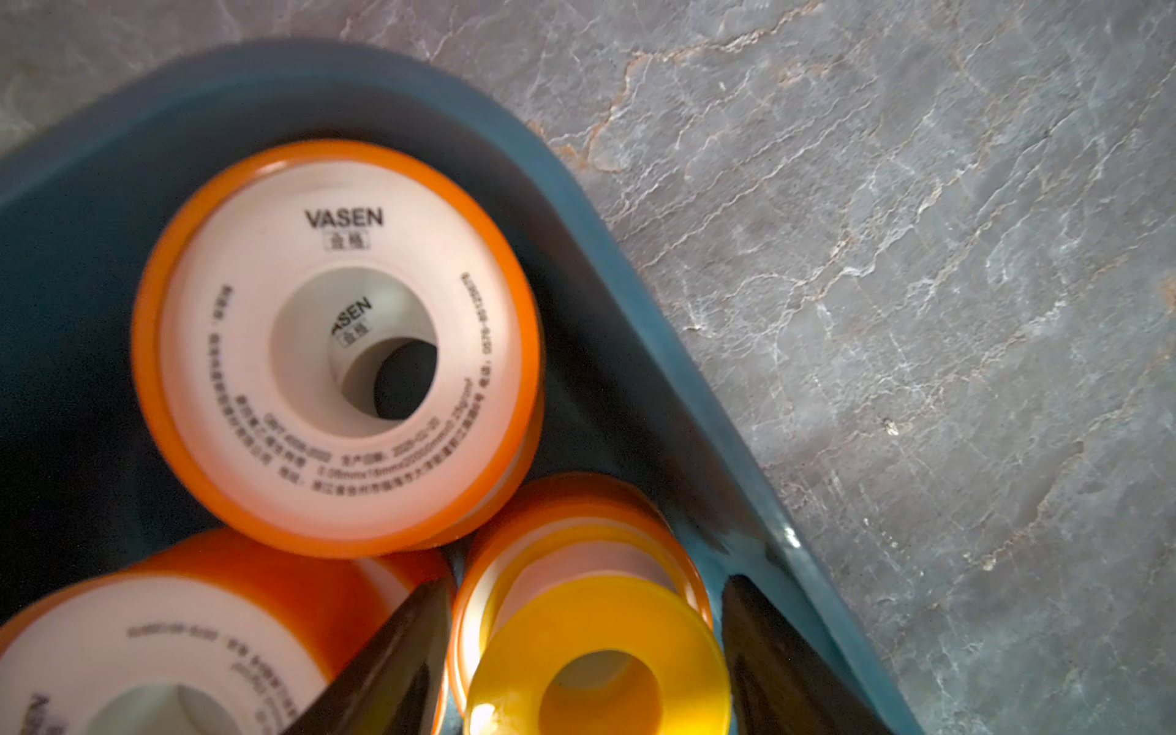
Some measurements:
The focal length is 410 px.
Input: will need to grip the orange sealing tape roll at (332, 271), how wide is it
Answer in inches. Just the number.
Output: 2.8
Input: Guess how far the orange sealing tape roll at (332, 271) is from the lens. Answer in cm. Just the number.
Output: 7.9
